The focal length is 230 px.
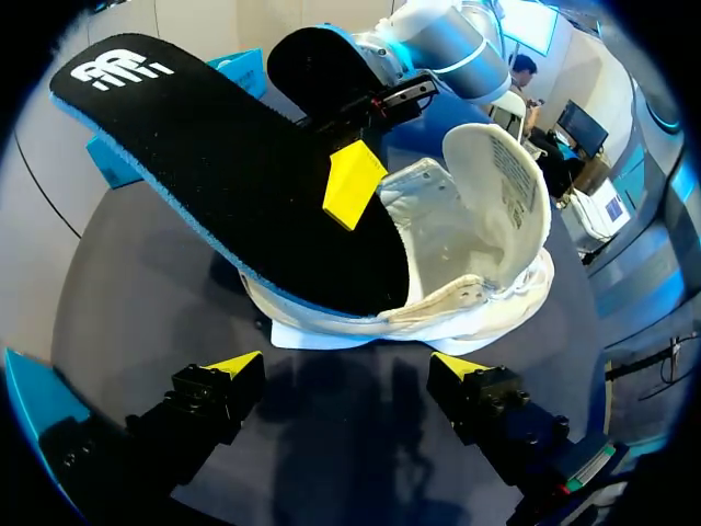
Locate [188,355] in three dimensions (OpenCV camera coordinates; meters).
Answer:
(-0.150, 0.082, 0.170)

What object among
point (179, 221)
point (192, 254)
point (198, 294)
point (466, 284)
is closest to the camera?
point (466, 284)

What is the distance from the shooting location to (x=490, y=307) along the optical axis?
5.85 inches

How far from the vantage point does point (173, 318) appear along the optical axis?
0.605 ft

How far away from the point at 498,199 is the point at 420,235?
0.261 ft

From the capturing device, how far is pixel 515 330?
0.196m

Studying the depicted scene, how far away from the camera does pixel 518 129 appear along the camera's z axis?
106.5cm

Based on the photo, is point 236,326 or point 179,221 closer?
point 236,326

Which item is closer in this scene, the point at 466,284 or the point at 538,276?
the point at 466,284

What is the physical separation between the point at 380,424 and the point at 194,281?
0.225 meters

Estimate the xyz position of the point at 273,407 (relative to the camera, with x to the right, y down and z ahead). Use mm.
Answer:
(-61, 113, 158)

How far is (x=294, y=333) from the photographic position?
17.2 centimetres

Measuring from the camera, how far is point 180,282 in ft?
0.667

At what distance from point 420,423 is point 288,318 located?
5.52 inches

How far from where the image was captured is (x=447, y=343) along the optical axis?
169 millimetres

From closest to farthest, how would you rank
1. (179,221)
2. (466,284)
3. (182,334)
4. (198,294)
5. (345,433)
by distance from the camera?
(466,284) → (345,433) → (182,334) → (198,294) → (179,221)

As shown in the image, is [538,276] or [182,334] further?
[182,334]

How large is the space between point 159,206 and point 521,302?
461 millimetres

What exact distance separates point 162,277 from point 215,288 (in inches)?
3.22

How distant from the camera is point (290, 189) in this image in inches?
3.50

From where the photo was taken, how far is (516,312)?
0.152 meters

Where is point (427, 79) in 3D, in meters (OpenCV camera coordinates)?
(0.051, -0.122, 0.106)

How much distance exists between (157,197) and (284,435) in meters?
0.376
